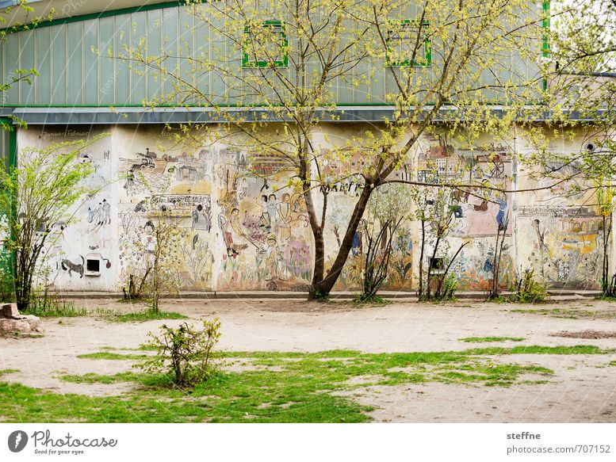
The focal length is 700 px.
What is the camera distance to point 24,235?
1575 cm

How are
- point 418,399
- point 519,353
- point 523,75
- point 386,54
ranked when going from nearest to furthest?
point 418,399 < point 519,353 < point 386,54 < point 523,75

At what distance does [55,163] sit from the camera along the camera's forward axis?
16807mm

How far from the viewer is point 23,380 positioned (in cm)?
894

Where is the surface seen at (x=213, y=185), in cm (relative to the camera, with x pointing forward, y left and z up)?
(2007, 269, 131)

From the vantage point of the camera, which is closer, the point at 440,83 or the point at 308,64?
the point at 440,83

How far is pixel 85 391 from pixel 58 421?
138 cm

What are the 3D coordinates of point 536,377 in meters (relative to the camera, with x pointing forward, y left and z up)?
(8.92, -2.89, -1.86)

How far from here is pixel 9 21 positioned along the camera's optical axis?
20734mm

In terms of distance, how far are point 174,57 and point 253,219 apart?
5166 millimetres

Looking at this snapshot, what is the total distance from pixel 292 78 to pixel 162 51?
12.3 feet

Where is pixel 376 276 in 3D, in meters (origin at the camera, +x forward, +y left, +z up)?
(18.26, -1.77, -1.19)

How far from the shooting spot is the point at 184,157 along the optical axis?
20.1 meters

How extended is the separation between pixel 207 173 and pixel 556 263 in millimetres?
10272

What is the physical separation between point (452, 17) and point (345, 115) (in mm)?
3958

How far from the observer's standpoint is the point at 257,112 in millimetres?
19596

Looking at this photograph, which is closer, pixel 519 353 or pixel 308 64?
pixel 519 353

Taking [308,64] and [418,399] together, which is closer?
[418,399]

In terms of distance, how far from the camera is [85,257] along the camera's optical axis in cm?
2017

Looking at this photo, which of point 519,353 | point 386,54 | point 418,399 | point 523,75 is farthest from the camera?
point 523,75

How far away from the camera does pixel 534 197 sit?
2008cm

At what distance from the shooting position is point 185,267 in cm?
1996

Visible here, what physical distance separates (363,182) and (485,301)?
4.58m
